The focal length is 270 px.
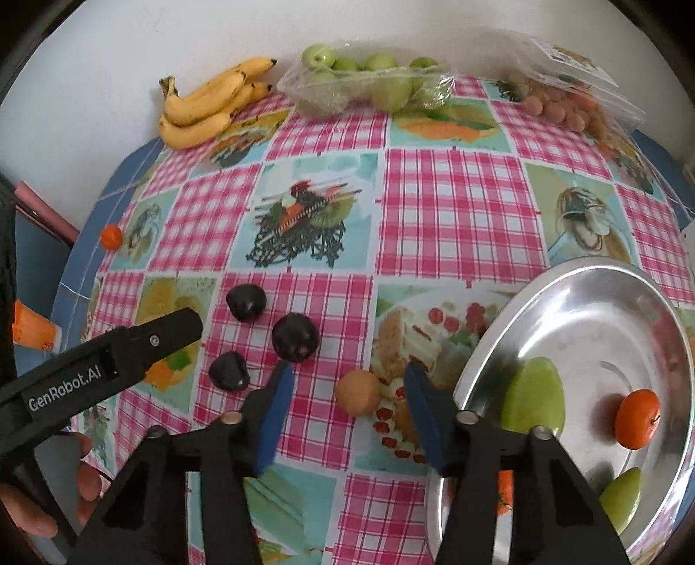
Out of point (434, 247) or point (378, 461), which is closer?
point (378, 461)

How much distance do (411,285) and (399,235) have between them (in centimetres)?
3.9

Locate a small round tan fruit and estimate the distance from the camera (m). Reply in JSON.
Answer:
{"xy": [357, 391], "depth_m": 0.129}

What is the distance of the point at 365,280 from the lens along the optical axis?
0.559 feet

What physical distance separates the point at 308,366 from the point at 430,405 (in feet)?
0.307

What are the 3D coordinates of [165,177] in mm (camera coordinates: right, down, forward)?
(-268, -181, 298)

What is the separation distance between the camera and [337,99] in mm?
209

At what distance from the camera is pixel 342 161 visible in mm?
213

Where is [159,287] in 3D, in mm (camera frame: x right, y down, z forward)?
(-185, -11, 218)

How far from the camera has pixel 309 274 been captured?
18.1 cm

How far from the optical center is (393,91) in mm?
190

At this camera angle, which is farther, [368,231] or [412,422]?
[368,231]

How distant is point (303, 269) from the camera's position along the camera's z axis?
18.3 centimetres

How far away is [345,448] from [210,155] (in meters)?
0.354

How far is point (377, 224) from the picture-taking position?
0.184 meters

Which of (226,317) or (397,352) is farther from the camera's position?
(226,317)

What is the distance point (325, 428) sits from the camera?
5.68 inches

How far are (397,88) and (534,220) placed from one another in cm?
16.8
